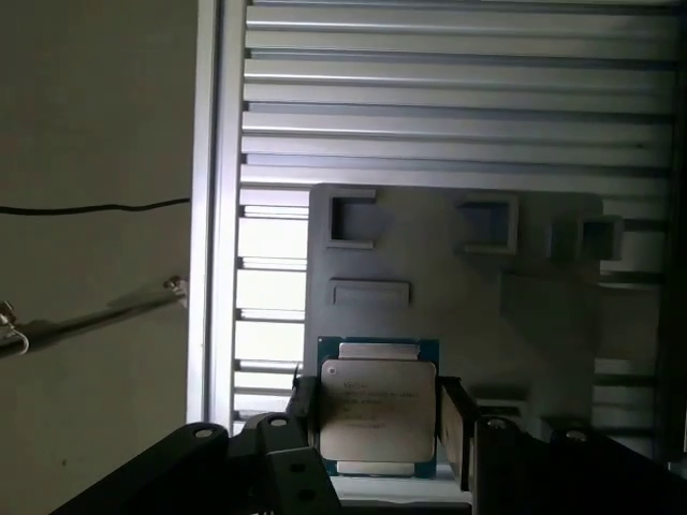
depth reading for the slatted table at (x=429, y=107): 318 millimeters
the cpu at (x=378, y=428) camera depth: 156 millimeters
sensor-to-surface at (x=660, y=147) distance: 314 millimeters
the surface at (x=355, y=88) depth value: 319 millimeters
